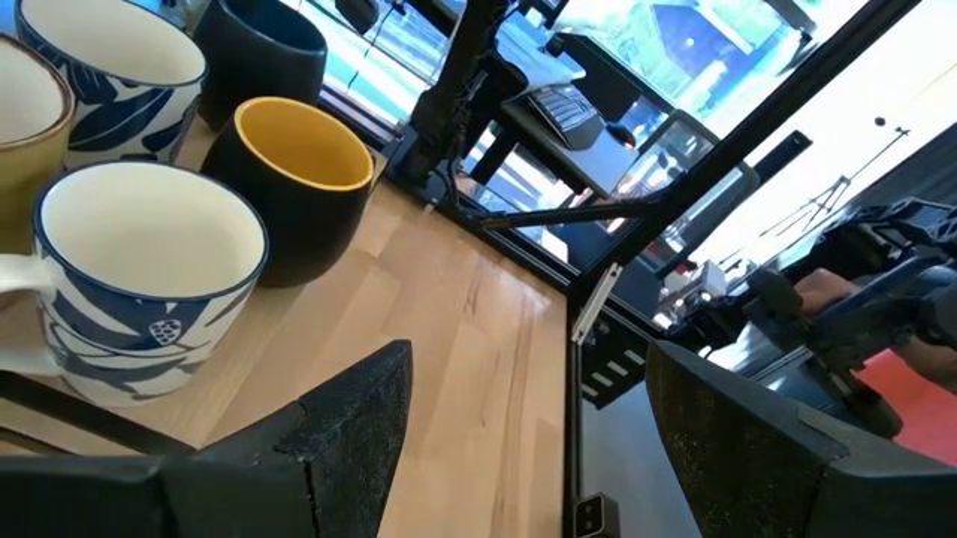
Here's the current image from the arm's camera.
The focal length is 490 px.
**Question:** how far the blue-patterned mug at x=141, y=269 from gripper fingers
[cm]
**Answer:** The distance separating the blue-patterned mug at x=141, y=269 from the fingertips is 18.4 centimeters.

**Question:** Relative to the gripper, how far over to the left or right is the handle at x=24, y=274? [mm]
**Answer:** Relative to the jaws, the side-to-side position of the handle at x=24, y=274 is 179 millimeters left.

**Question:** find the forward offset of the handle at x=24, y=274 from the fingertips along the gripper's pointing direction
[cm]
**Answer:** To be level with the handle at x=24, y=274, the gripper must still advance 6.8 centimeters.

